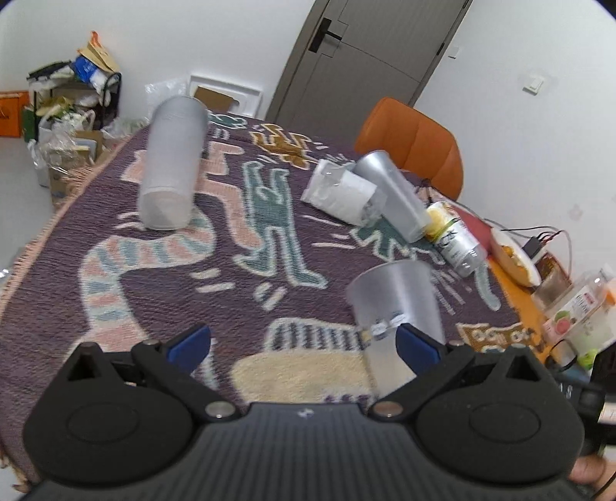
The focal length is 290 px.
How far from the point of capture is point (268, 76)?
144.8 cm

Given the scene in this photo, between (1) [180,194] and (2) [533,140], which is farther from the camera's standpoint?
(2) [533,140]

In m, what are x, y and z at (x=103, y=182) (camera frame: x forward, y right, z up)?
(0.264, -0.233, 0.087)

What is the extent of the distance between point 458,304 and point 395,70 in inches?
66.45

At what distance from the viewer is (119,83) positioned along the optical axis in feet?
3.96

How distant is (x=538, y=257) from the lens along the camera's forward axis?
64.6cm

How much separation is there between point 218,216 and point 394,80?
175.0cm

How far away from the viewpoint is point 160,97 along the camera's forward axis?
1.24 m

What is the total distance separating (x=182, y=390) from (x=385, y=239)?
0.38 metres

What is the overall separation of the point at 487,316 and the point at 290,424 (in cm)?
44.3

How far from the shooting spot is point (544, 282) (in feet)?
1.73

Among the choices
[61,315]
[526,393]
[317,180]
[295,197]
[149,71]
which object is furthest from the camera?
[149,71]

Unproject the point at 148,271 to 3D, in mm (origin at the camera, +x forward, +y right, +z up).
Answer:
(219, -133, -12)

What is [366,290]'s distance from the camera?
0.819 feet

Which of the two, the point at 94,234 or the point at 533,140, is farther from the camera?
the point at 533,140

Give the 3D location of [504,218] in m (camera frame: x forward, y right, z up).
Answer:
(0.957, 0.815, 0.161)

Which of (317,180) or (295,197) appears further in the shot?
(295,197)

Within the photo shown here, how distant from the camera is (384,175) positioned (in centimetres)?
43.0

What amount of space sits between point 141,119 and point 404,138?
151.2cm

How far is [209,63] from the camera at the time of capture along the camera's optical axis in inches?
52.02

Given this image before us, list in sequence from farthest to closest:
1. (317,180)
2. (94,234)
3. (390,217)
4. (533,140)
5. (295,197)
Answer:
(533,140), (390,217), (295,197), (317,180), (94,234)

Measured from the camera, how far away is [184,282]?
228mm
